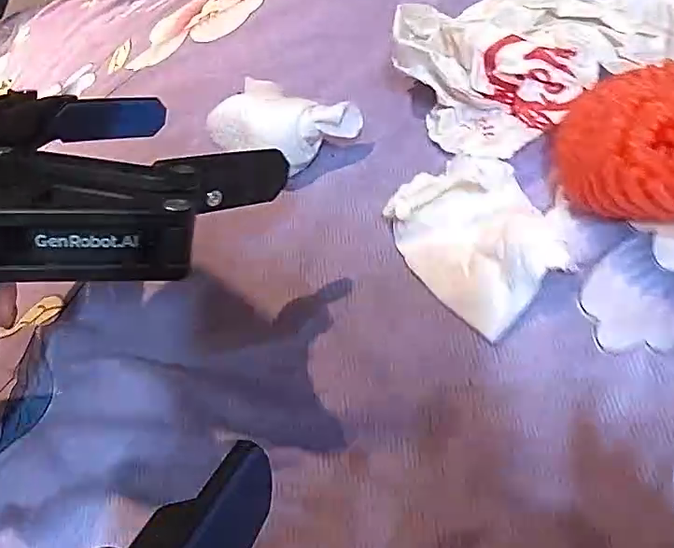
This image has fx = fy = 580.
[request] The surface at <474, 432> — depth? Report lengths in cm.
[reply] 16.9 centimeters.
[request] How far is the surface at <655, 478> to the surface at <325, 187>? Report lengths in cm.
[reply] 18.7 centimeters.
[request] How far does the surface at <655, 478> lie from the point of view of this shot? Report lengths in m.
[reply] 0.135 meters.
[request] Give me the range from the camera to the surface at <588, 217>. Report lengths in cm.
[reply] 20.1 centimeters.
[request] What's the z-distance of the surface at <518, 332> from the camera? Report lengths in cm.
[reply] 18.7 centimeters.
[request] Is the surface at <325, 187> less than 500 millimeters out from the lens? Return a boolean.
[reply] True
